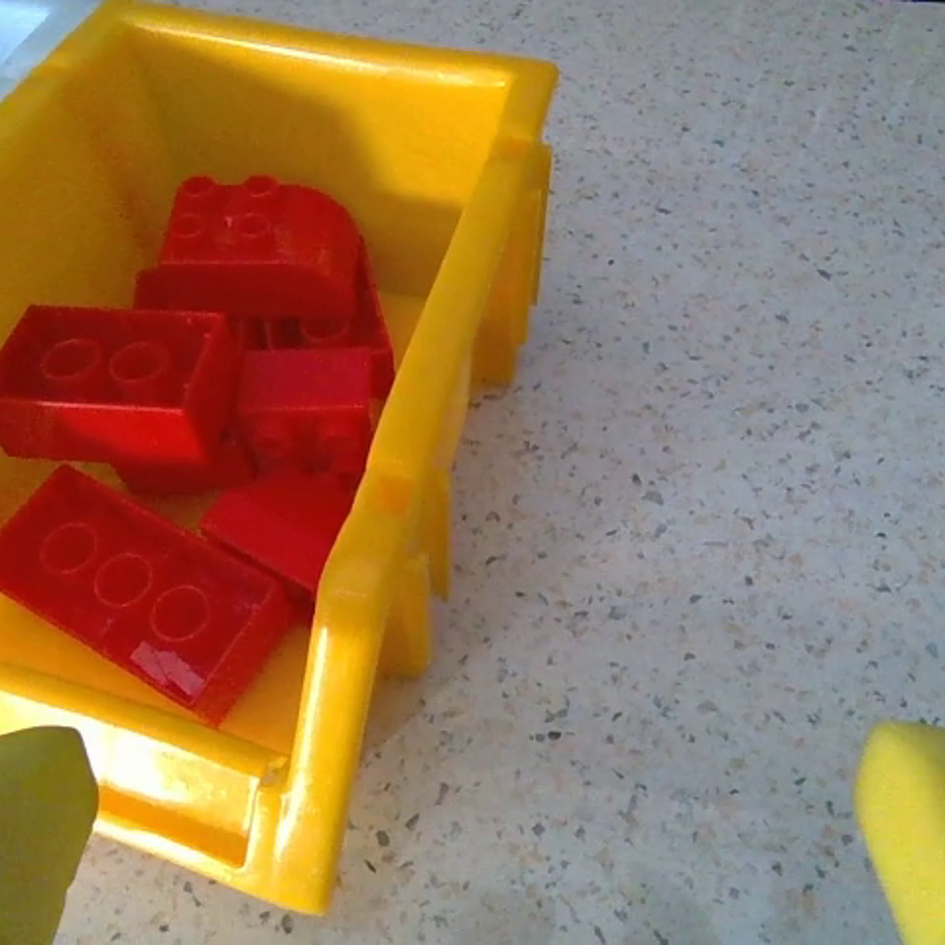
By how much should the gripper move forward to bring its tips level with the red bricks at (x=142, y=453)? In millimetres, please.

87 mm

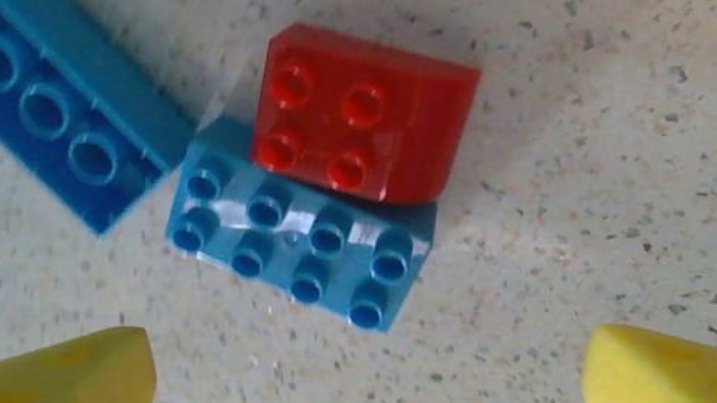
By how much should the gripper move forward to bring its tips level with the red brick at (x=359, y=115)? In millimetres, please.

45 mm

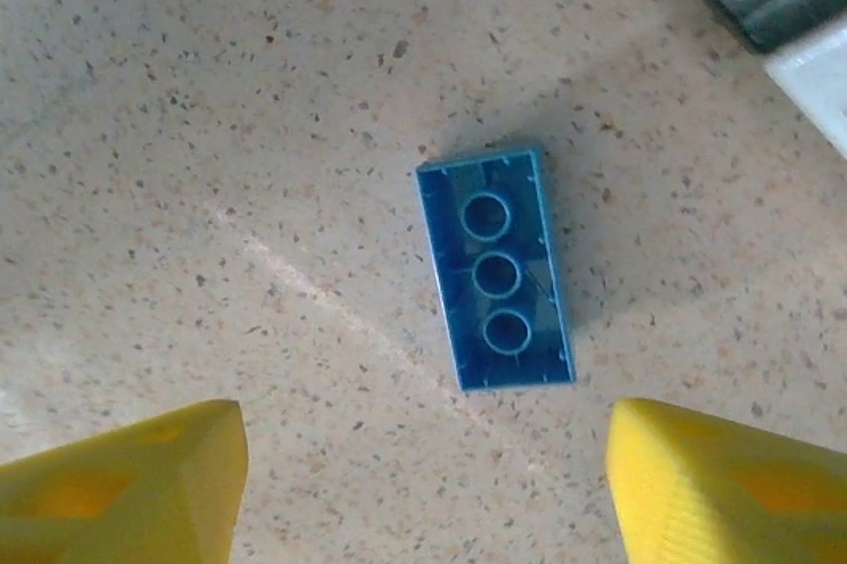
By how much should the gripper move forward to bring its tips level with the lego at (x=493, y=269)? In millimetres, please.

74 mm

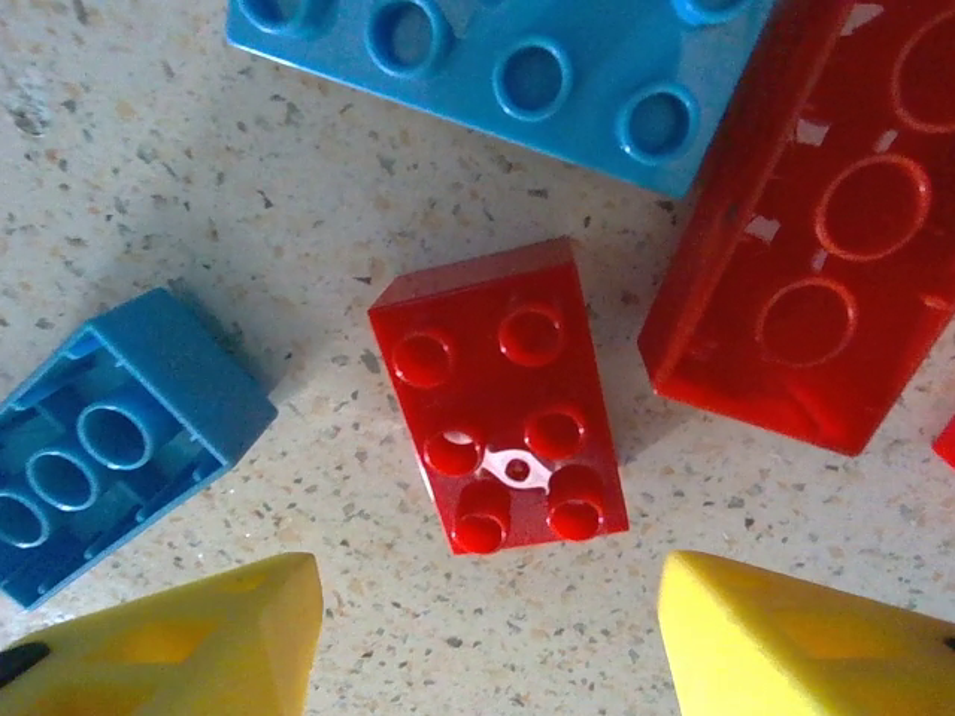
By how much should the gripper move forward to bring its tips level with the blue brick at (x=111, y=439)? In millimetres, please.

16 mm

